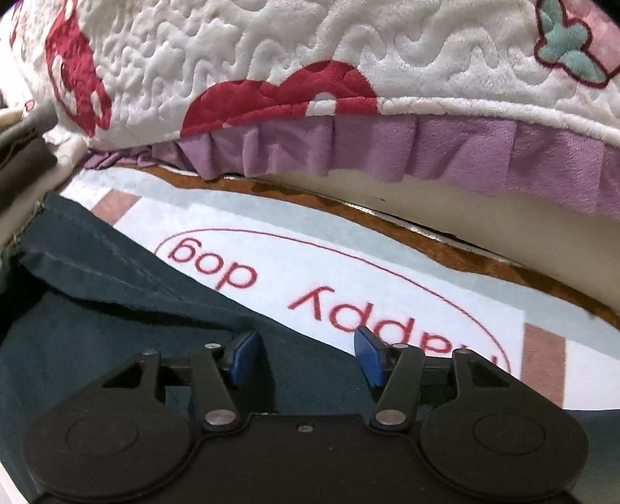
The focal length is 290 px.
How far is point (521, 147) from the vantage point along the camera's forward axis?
0.393 feet

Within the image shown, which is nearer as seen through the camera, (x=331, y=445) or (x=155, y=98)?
(x=331, y=445)

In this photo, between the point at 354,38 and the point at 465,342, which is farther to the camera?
the point at 465,342

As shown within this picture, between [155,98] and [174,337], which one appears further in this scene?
[155,98]

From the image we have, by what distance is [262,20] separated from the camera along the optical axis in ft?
0.442

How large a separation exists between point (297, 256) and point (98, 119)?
332 millimetres

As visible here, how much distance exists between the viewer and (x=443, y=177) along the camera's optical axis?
16.7 centimetres

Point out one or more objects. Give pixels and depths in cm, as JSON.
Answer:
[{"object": "purple ruffle", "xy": [426, 151], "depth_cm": 16.0}]

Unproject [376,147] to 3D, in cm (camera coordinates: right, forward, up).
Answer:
(4.7, 17.6, 7.9)

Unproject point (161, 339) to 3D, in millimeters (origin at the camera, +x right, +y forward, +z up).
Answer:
(-79, 141, -39)

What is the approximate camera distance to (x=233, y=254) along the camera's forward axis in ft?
0.678

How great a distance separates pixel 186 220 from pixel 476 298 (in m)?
0.236

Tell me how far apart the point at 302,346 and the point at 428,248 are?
0.126 meters

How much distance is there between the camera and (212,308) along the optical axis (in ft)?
0.479

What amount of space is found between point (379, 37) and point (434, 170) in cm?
9.1

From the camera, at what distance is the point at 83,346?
134 millimetres

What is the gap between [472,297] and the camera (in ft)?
0.570

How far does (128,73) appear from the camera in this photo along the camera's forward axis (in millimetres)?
201
